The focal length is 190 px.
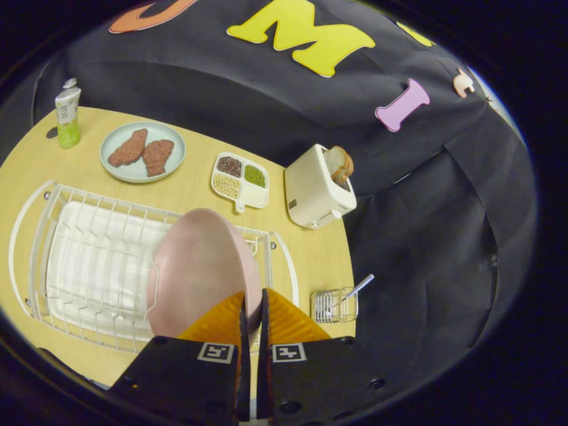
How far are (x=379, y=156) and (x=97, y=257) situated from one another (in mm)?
1017

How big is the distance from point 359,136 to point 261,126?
0.386m

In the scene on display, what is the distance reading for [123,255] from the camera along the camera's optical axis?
0.762ft

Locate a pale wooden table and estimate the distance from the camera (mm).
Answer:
[311, 254], 546 mm

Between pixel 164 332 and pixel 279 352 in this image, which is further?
pixel 164 332

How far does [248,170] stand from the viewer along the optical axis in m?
0.527

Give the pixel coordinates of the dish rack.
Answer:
[92, 266]

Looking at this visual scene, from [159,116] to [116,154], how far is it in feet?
0.849

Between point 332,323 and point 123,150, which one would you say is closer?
point 123,150

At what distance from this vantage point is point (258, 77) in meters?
0.406

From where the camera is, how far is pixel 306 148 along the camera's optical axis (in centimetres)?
69.5

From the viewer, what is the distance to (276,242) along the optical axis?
0.486 metres

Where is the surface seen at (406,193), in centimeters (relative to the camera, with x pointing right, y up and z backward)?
(65.7, 12.2, -84.9)

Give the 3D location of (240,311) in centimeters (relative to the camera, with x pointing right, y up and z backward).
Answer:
(-2.5, -7.2, -10.3)

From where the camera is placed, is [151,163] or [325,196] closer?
[151,163]

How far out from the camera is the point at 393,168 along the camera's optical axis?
82.7cm

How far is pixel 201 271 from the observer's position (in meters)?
0.201

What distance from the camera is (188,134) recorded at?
0.471m

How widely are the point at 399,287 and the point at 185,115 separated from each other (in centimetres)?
121.0
